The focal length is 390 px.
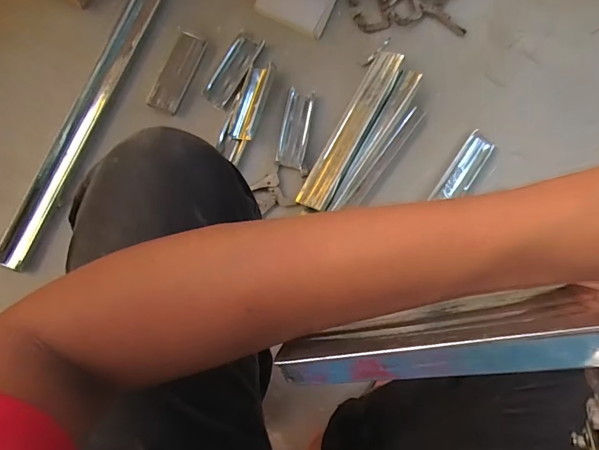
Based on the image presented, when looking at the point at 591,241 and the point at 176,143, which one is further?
the point at 176,143

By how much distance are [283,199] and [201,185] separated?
403 mm

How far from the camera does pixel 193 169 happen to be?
0.26 metres

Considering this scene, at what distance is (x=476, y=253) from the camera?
14.2 centimetres

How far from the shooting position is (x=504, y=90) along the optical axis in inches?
27.51

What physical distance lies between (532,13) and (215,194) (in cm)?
77.8

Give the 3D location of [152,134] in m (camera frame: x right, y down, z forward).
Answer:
(-0.102, -0.063, 0.272)

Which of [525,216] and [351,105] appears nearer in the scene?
[525,216]

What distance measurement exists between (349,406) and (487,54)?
25.30 inches

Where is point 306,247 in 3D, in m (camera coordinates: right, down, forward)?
(0.003, 0.009, 0.160)

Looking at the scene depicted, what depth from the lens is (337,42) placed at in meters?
0.70

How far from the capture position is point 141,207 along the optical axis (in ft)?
0.82

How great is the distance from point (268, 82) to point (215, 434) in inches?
21.42

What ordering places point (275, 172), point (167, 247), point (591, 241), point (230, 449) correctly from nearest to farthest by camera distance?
point (591, 241), point (167, 247), point (230, 449), point (275, 172)

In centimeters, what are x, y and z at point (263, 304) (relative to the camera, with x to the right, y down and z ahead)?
(-1.5, 3.3, 16.6)

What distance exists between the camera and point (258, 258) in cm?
16.8

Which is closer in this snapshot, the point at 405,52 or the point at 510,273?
the point at 510,273

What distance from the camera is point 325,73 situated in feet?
2.29

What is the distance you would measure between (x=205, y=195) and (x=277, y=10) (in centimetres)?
55.0

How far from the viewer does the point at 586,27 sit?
0.72m

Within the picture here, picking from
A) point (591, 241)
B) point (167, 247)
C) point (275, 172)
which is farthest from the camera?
point (275, 172)

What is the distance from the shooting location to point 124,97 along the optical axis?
666mm

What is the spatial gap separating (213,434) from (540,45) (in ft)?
2.70
